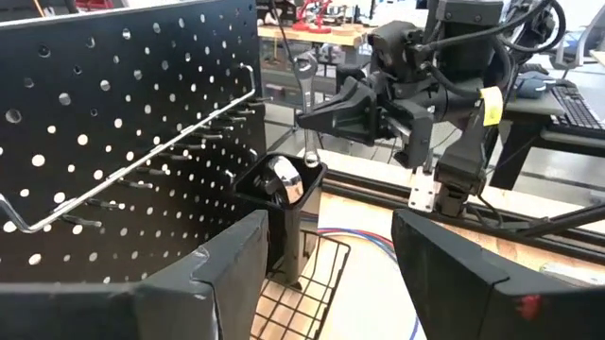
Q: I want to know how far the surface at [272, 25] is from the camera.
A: roughly 215.5 centimetres
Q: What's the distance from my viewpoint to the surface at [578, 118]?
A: roughly 97.3 centimetres
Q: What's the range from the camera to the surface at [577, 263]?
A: roughly 55.2 centimetres
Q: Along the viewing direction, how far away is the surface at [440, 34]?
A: roughly 29.1 centimetres
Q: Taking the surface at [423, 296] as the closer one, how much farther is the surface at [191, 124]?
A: roughly 17.8 centimetres
